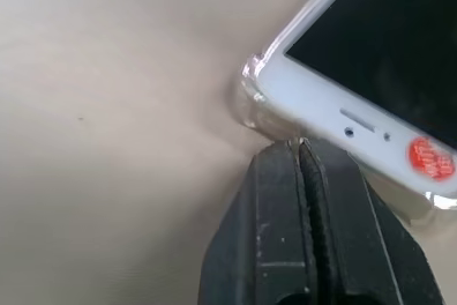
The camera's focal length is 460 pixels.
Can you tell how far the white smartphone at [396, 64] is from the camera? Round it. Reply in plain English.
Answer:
About 12 centimeters.
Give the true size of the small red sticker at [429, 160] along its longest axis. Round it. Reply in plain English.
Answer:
I'd guess 1 centimeter.
